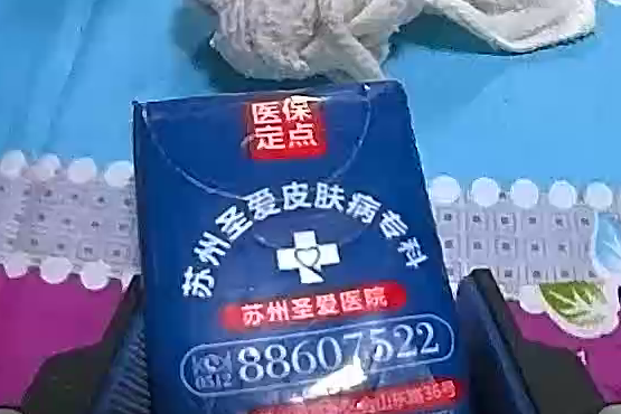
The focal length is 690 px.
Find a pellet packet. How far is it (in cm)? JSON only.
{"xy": [310, 370], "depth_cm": 9.6}
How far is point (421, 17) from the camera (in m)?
0.174
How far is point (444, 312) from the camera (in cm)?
10.4
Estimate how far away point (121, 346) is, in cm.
9.4
